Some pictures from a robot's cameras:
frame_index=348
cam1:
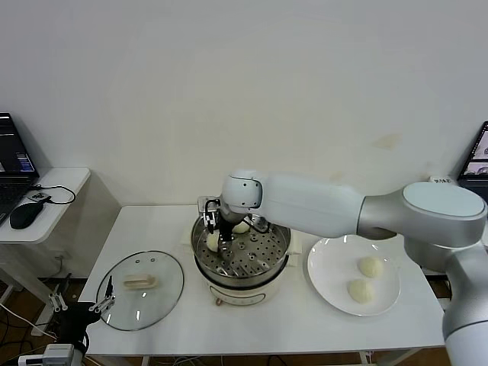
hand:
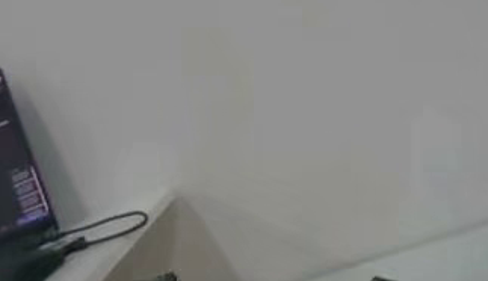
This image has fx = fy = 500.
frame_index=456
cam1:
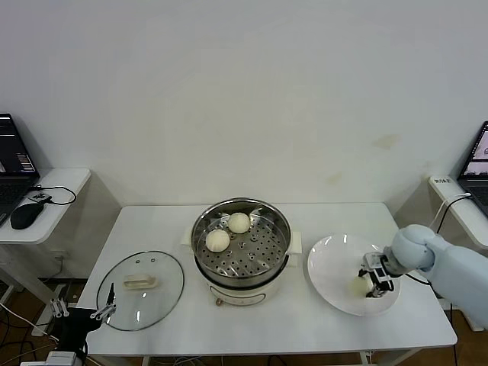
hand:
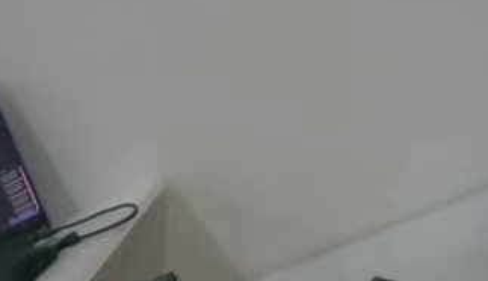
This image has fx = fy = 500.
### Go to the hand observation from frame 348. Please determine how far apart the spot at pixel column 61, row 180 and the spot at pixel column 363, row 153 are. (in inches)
18

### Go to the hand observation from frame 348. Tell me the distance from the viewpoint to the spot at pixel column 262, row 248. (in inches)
29

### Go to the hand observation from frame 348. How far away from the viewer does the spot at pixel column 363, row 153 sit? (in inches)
27

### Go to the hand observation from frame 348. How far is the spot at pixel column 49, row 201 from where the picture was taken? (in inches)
29

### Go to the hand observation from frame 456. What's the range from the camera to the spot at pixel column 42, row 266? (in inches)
21

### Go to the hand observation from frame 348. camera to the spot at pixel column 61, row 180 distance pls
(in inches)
31

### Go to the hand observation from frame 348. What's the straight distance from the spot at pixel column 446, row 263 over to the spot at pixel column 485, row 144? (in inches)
7

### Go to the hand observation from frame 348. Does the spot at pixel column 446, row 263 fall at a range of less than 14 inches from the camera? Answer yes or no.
no

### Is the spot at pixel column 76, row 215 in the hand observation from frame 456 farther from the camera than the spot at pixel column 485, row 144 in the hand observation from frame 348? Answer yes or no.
yes

